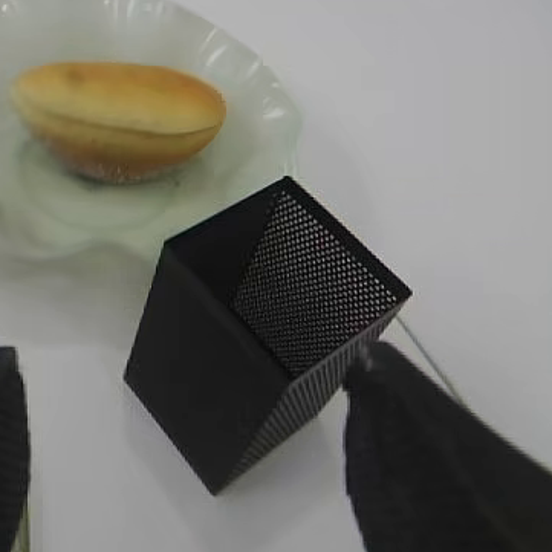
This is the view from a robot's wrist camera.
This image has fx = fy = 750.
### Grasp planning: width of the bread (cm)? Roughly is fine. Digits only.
7

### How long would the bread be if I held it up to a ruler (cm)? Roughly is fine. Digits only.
11

